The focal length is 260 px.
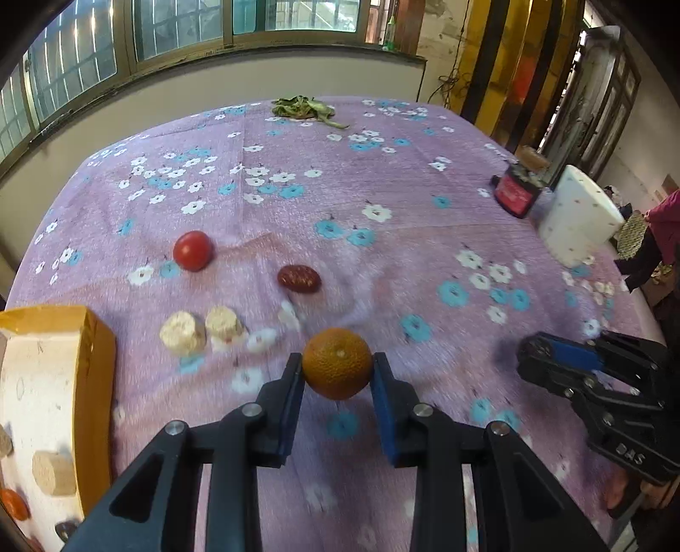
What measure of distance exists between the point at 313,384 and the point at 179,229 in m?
0.200

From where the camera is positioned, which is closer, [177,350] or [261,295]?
[177,350]

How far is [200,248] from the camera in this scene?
175 millimetres

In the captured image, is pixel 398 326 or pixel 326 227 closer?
pixel 398 326

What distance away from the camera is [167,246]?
0.653 feet

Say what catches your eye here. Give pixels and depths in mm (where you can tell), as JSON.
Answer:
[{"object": "yellow tray", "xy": [91, 339]}, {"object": "dark red date", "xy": [298, 278], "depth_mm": 174}, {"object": "red tomato", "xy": [192, 251], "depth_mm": 172}]

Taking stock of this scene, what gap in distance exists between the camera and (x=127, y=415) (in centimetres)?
11.8

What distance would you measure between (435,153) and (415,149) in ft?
0.114

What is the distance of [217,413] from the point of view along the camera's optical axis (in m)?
0.132

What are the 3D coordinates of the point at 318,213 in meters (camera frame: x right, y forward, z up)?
(-0.015, 0.229, 0.071)

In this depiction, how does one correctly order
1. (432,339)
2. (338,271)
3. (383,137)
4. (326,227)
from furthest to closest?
(383,137) > (326,227) > (338,271) > (432,339)

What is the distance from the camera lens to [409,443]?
0.216 feet

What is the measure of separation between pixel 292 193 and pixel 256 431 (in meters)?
0.226

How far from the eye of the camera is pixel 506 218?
26.5 centimetres

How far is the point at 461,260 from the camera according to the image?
215 millimetres

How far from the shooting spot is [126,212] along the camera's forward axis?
22.4 centimetres

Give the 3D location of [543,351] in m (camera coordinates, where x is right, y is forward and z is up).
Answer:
(0.129, 0.121, -0.037)

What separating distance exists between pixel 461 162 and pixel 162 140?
499mm
